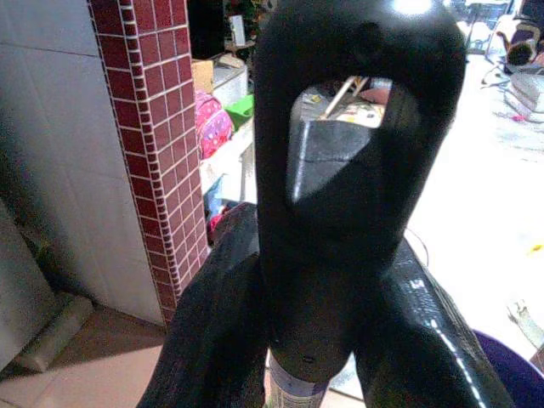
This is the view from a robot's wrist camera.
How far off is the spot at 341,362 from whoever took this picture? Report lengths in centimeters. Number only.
7.7
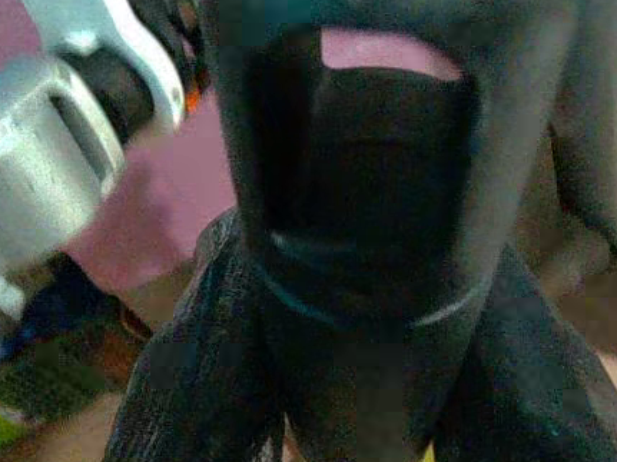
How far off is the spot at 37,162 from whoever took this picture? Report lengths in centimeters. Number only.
19.0
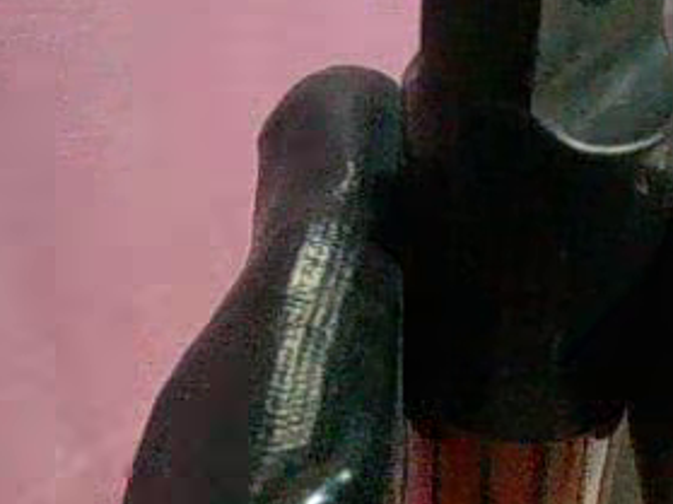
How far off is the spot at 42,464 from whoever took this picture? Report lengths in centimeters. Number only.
27.3
